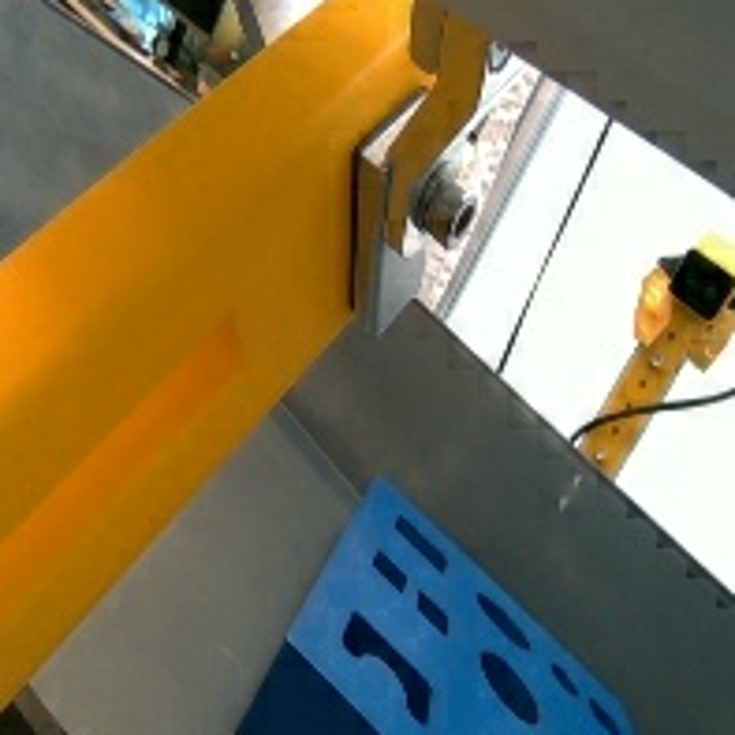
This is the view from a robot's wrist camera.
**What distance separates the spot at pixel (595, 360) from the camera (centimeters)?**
66.6 cm, roughly.

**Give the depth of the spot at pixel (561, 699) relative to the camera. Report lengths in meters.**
Roughly 0.399 m from the viewpoint.

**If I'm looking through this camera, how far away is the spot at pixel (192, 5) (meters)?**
The camera is 2.870 m from the spot at pixel (192, 5).

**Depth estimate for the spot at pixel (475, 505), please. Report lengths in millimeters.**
It's roughly 539 mm from the lens.

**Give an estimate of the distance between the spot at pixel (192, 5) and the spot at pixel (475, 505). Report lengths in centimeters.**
About 292.8 cm.

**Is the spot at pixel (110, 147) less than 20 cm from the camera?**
No.

